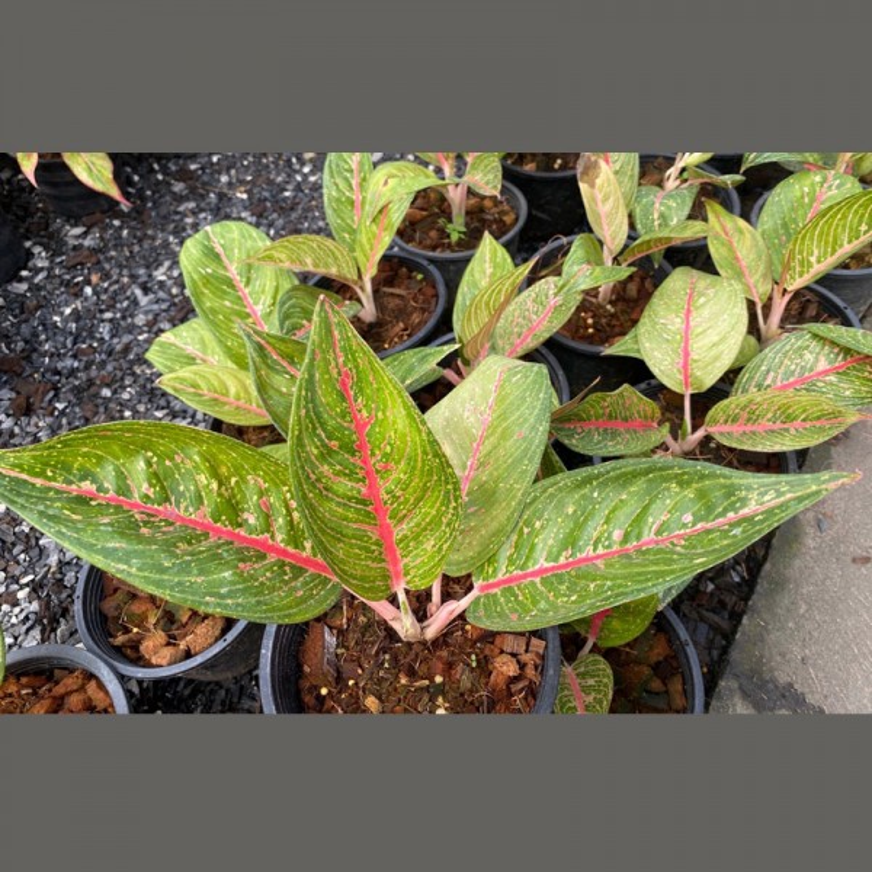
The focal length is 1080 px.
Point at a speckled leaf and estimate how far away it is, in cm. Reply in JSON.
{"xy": [630, 535], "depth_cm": 50.0}
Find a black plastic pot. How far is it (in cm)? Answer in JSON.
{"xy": [288, 670], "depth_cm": 61.5}
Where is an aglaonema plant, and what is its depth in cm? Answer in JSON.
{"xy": [701, 358], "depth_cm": 70.6}
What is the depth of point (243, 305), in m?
0.76
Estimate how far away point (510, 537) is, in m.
0.54
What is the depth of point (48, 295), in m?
1.06
